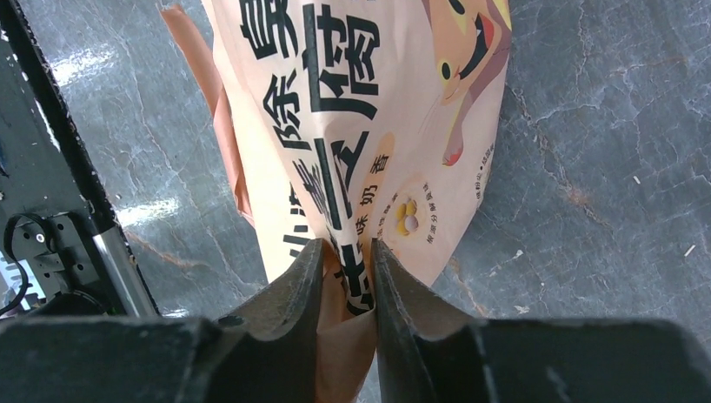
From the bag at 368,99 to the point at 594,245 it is 24.2 cm.
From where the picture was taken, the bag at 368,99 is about 11.1 cm away.
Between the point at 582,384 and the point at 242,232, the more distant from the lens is the point at 242,232.
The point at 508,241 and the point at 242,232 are 21.3 cm apart.
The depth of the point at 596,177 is 25.9 cm.
